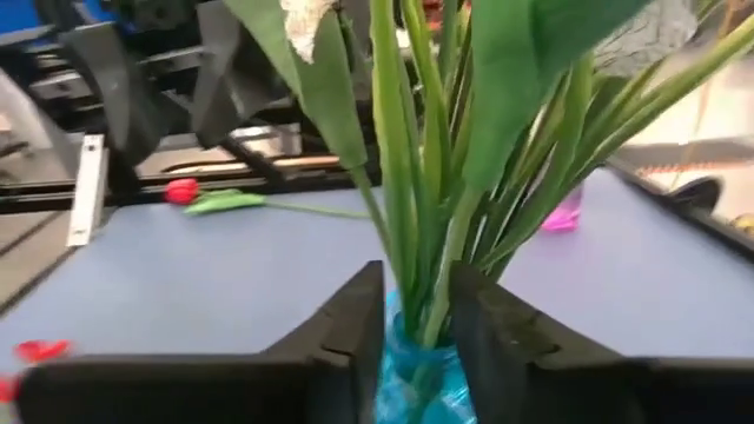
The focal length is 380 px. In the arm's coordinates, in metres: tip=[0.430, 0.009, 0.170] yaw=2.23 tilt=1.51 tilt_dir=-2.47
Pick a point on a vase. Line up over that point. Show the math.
Vase: at (412, 353)
Going straight down, the gripper lands: below the image
Offset right in the image ≈ -0.003 m
Offset up in the image ≈ 0.011 m
Image right, in the arm's axes = (cos(yaw), sin(yaw)) = (cos(2.23), sin(2.23)) = (-0.612, 0.790)
Image up, in the arm's axes = (-sin(yaw), cos(yaw)) = (-0.790, -0.612)
Move = offset right * image right + offset up * image up = -0.003 * (-0.612, 0.790) + 0.011 * (-0.790, -0.612) = (-0.007, -0.009) m
New position = tip + move = (0.430, 0.009) + (-0.007, -0.009) = (0.423, 0.000) m
Length of the move = sqrt((-0.007)^2 + (-0.009)^2) = 0.011 m
Lined up before the move (within 0.02 m)? 0.011 < 0.02, so yes
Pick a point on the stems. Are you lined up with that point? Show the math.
Stems: at (395, 176)
Going straight down, the gripper lands: below the image
Offset right in the image ≈ -0.006 m
Offset up in the image ≈ 0.007 m
Image right, in the arm's axes = (cos(yaw), sin(yaw)) = (cos(2.23), sin(2.23)) = (-0.612, 0.790)
Image up, in the arm's axes = (-sin(yaw), cos(yaw)) = (-0.790, -0.612)
Move = offset right * image right + offset up * image up = -0.006 * (-0.612, 0.790) + 0.007 * (-0.790, -0.612) = (-0.002, -0.009) m
New position = tip + move = (0.430, 0.009) + (-0.002, -0.009) = (0.428, 0.000) m
Length of the move = sqrt((-0.002)^2 + (-0.009)^2) = 0.009 m
Lined up (within 0.02 m)? 0.009 < 0.02, so yes
